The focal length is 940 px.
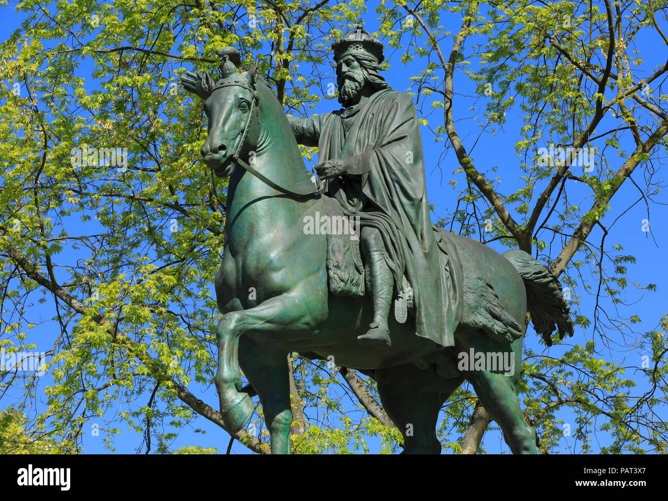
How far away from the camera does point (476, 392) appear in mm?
7581

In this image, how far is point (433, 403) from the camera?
7904mm

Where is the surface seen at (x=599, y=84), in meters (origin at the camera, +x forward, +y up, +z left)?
(14.84, 2.62, -4.17)

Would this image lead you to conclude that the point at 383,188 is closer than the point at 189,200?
Yes

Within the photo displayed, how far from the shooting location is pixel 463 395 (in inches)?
601

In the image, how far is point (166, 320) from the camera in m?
13.8

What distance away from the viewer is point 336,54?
25.4ft

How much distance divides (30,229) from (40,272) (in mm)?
735

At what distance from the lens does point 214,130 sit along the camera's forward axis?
20.4 feet

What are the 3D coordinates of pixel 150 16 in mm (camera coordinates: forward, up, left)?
(15688, 3896, 3054)

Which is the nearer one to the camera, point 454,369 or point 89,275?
point 454,369

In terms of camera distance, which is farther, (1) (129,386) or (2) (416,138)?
(1) (129,386)

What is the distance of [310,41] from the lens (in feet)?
51.5

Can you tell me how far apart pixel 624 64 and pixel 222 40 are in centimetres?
664

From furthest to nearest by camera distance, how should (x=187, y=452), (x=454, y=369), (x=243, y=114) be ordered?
(x=187, y=452), (x=454, y=369), (x=243, y=114)

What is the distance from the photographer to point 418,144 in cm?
734

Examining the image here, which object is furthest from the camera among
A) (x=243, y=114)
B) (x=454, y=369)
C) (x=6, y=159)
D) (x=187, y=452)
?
(x=6, y=159)

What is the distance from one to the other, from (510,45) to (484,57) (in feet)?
2.22

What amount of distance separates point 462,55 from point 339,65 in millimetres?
9618

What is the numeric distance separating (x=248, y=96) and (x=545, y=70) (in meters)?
10.3

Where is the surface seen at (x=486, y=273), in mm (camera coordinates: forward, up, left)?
(7652, -189, -1237)

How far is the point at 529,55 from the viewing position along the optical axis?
15.3 metres

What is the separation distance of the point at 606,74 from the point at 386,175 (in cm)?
881
